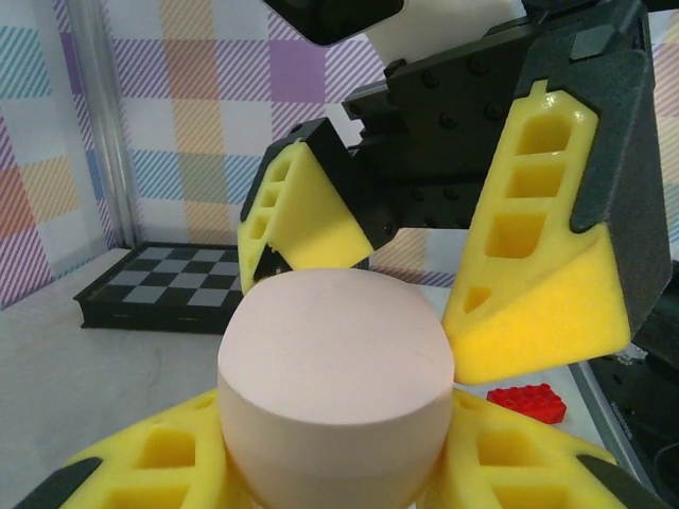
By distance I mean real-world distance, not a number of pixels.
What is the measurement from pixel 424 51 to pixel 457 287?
0.09 metres

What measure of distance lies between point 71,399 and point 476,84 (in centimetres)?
45.0

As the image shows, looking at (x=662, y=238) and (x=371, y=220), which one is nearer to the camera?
(x=662, y=238)

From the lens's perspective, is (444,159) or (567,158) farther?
(444,159)

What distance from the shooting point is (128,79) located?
0.69m

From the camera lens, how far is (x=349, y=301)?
0.247 feet

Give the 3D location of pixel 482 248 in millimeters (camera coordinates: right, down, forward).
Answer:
(30, -1, 85)

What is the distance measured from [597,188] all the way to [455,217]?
94 mm

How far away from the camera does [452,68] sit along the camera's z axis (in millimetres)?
124

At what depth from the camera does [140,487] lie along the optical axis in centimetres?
5.4

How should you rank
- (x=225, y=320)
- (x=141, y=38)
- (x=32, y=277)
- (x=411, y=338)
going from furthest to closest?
(x=141, y=38) > (x=32, y=277) > (x=225, y=320) > (x=411, y=338)

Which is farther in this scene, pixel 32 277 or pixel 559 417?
pixel 32 277

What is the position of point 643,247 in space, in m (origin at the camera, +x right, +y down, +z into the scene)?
(0.062, -0.002, 0.083)

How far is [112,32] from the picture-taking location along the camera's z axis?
665 millimetres

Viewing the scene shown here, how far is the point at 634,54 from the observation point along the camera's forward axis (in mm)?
80

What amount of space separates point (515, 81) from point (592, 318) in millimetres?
71

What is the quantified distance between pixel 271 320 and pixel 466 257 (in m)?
0.04

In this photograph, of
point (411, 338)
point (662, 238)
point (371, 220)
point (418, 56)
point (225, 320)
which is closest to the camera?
point (411, 338)

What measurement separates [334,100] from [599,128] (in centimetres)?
60.2

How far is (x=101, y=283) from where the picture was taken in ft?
1.74

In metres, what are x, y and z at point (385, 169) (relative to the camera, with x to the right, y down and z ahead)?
(0.022, -0.037, 0.176)

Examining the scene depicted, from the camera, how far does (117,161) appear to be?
731mm

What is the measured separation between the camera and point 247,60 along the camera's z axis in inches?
25.27
